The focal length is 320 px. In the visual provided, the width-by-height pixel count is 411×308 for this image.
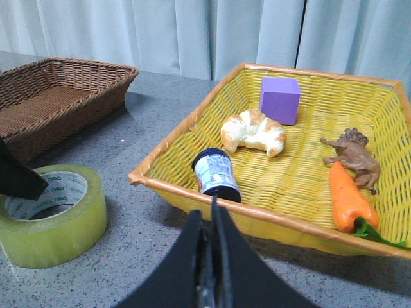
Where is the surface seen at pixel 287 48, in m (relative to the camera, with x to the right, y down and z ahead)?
(0.182, -0.211, 0.684)

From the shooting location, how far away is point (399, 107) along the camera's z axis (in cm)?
47.3

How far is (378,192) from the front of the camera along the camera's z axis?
391 mm

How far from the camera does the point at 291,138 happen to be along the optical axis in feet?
1.675

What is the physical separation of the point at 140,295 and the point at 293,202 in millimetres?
341

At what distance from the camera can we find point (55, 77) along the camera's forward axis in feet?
2.288

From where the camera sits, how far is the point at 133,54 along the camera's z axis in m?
0.836

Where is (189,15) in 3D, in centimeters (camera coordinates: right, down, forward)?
(-3.2, -29.5, 71.6)

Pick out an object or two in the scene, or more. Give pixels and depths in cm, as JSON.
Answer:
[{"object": "carrot", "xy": [347, 196], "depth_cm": 33.7}, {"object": "croissant", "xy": [252, 131], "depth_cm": 46.7}, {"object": "purple block", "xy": [281, 100], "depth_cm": 51.4}, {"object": "dark-rimmed container", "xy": [215, 175], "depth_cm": 34.6}]

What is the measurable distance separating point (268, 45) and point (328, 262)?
508mm

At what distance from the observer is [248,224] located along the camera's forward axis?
0.309 meters

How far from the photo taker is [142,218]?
1.206 ft

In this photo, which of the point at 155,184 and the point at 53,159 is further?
the point at 53,159

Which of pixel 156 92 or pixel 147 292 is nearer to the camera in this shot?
pixel 147 292

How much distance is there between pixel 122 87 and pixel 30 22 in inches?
20.70

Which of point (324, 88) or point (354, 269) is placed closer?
point (354, 269)

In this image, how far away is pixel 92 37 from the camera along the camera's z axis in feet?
2.835

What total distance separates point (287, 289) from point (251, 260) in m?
0.013
